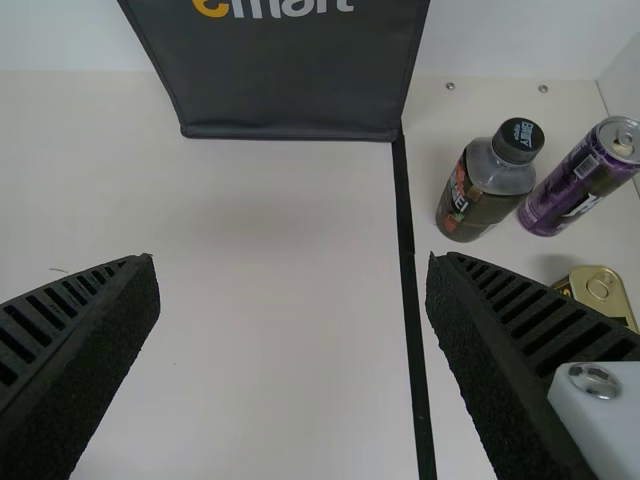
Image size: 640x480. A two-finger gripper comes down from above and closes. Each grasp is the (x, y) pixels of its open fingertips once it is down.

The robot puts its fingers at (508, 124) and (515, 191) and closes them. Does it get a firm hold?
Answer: Yes

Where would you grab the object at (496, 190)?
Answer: [[458, 138], [539, 191]]

